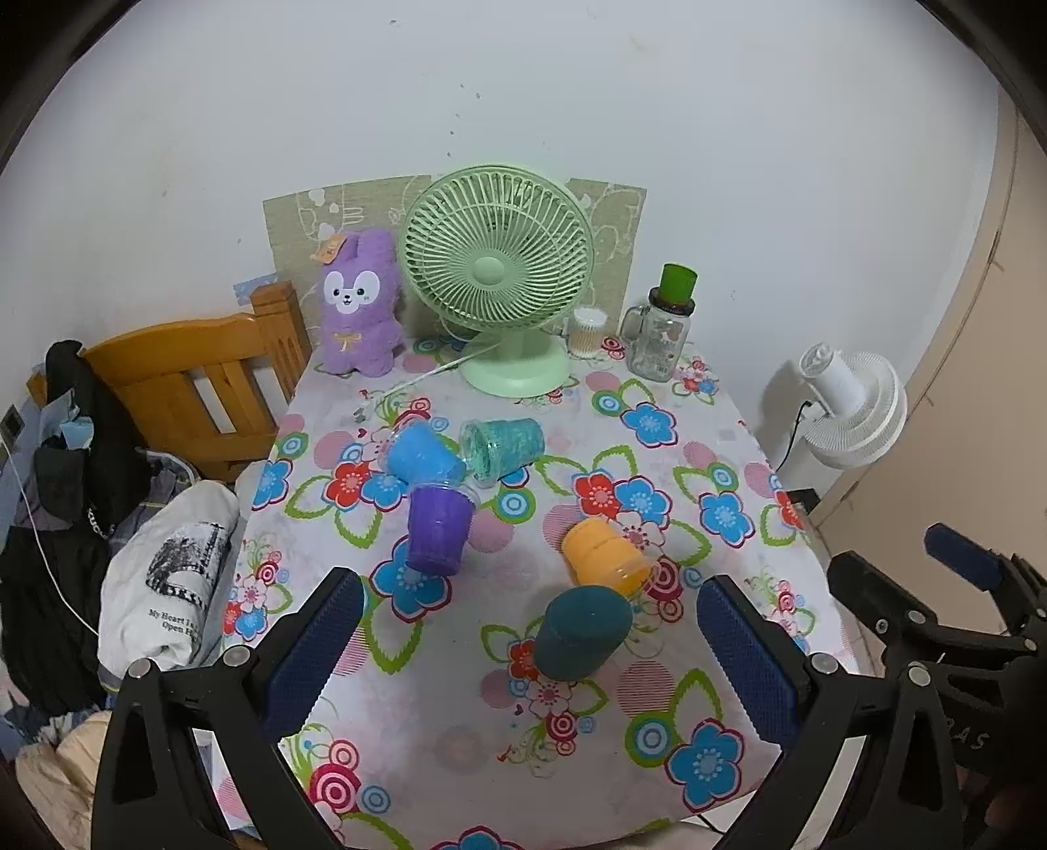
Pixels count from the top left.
If the orange cup near (606, 556) is handed over to where the purple plush rabbit sits, which way does it travel in the image, left or right?
Answer:
left
In image pixels, stepping by dx = x of the blue cup near (423, 453) minus x of the orange cup near (606, 556) moves you which way, left or right?
Answer:
left
Sorting items by how far they are from the camera, closest first, does the green fan come after the dark teal cup near (581, 633)?
Answer:
yes
Hit the purple plush rabbit from its right side, as seen in the image: would it move toward the picture's middle?
Answer:
no
